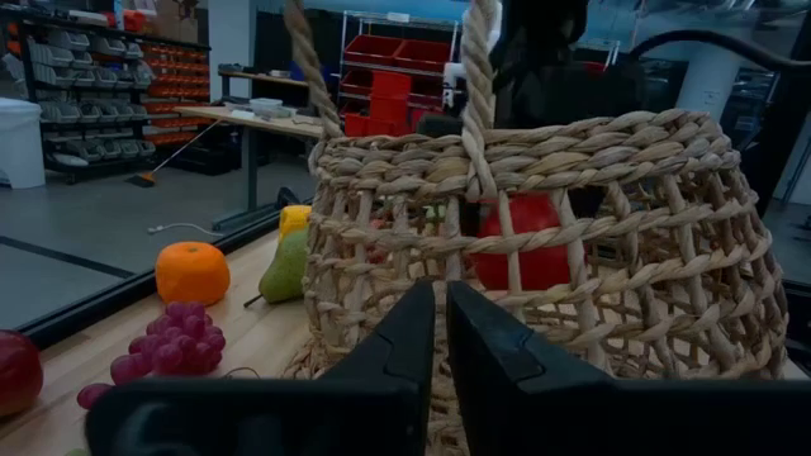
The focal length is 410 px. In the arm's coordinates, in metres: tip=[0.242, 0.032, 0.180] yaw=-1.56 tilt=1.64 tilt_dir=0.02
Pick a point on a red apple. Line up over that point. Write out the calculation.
Red apple: pixel (20, 367)
Where the gripper would land: below the image
Error right in the image ≈ -0.257 m
Error up in the image ≈ 0.141 m
Image right, in the arm's axes = (cos(yaw), sin(yaw)) = (cos(-1.56), sin(-1.56)) = (0.011, -1.000)
Image up, in the arm's axes = (-sin(yaw), cos(yaw)) = (1.000, 0.011)
Move = error right × image right + error up × image up = -0.257 × (0.011, -1.000) + 0.141 × (1.000, 0.011) = (0.138, 0.259) m
New position = tip + move = (0.242, 0.032) + (0.138, 0.259) = (0.380, 0.291) m
Length of the move = √(0.138² + 0.259²) = 0.293 m
Lined up before moving (within 0.02 m)? 0.293 ≥ 0.02, so no
